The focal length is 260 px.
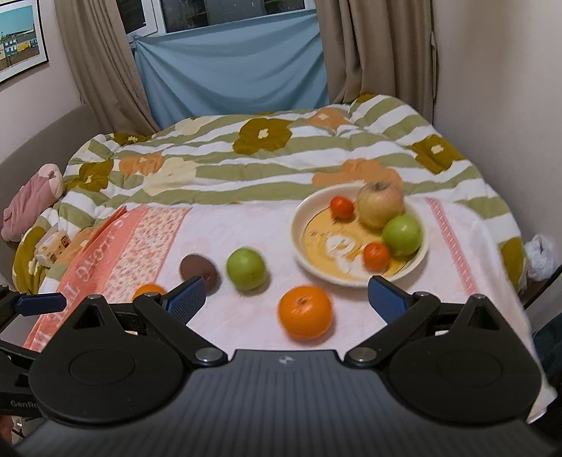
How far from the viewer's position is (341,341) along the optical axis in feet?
0.862

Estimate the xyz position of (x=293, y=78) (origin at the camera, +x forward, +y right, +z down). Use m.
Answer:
(1.392, 0.053, -0.817)

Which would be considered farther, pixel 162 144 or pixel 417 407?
pixel 162 144

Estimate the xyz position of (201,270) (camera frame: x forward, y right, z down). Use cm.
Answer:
(32.7, -10.9, 6.9)

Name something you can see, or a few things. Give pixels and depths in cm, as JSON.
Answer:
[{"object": "plate", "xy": [301, 230], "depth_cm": 38.8}, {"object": "large yellowish apple", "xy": [379, 206], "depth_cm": 33.9}, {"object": "green apple", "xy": [402, 234], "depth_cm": 30.4}]

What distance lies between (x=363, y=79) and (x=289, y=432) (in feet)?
4.357

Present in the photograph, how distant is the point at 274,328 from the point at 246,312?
0.144 ft

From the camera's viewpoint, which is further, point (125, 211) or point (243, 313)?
point (125, 211)

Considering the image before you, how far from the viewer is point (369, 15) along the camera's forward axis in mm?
914

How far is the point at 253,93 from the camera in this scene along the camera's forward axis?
1.445 metres

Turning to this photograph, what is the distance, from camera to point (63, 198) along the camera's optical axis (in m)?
0.827

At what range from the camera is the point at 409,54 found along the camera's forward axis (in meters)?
1.081

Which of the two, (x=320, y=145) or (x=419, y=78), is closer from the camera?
(x=320, y=145)

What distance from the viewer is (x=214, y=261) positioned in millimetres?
380

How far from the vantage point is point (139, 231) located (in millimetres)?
457

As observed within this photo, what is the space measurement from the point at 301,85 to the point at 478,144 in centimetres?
103.6

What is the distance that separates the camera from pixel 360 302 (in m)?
0.296

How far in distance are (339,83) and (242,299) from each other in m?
1.258
